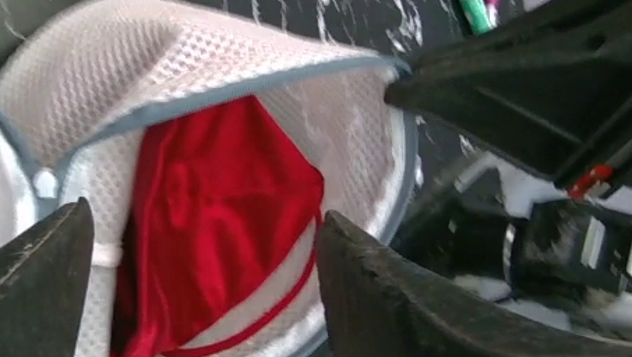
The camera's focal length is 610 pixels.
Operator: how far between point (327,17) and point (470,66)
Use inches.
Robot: 8.5
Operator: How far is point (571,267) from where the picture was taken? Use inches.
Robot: 19.7
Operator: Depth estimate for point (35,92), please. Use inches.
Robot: 9.2
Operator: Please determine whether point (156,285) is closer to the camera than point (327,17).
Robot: Yes.
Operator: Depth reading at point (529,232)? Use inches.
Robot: 21.1
